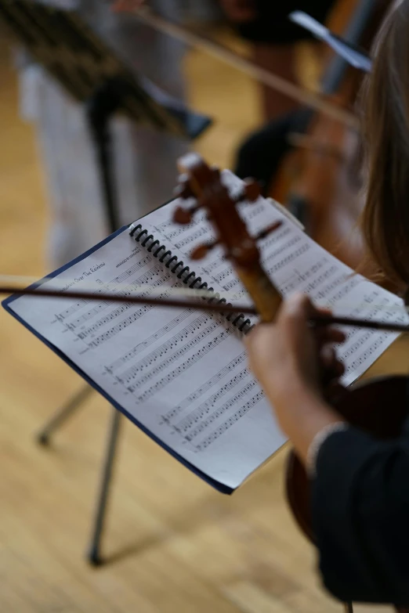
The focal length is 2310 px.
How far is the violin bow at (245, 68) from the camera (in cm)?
341.0
